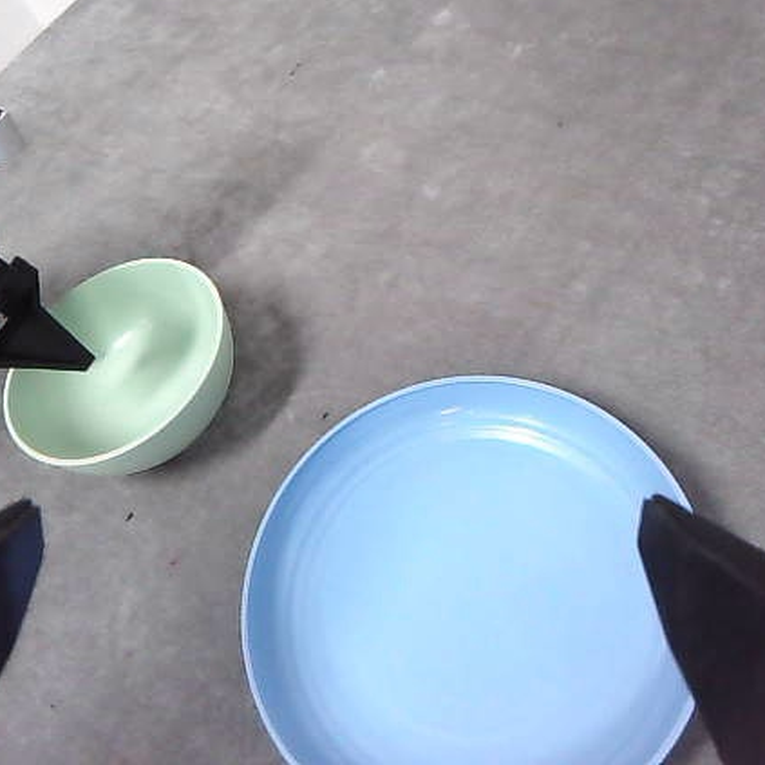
Which of these is nearer to the robot's fingertips: the green bowl at (118, 371) or the blue plate at (471, 576)?
the blue plate
